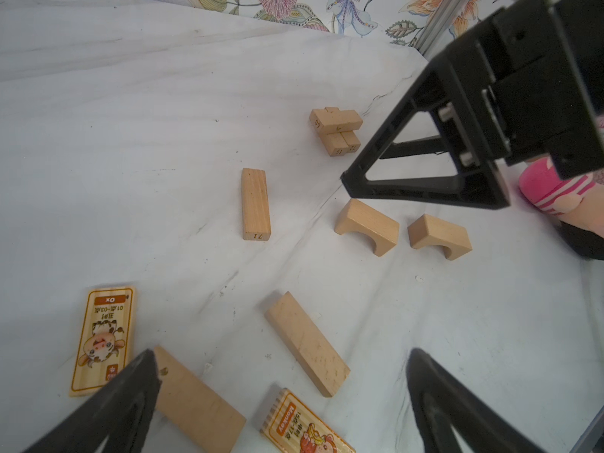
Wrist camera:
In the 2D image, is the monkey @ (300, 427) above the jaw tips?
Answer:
No.
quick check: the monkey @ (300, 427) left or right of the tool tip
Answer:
Right for the monkey @ (300, 427).
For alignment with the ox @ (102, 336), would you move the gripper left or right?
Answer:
For the ox @ (102, 336), it's left.
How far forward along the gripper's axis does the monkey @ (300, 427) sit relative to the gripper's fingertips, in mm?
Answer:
The monkey @ (300, 427): 33 millimetres.
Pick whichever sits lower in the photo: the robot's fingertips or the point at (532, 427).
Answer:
The point at (532, 427) is lower in the photo.
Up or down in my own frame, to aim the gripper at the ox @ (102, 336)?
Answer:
Go down.
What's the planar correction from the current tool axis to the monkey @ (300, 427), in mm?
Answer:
Shift 13 millimetres right and 105 millimetres down.
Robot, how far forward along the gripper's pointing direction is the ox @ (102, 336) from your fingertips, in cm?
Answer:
Approx. 5.5 centimetres.
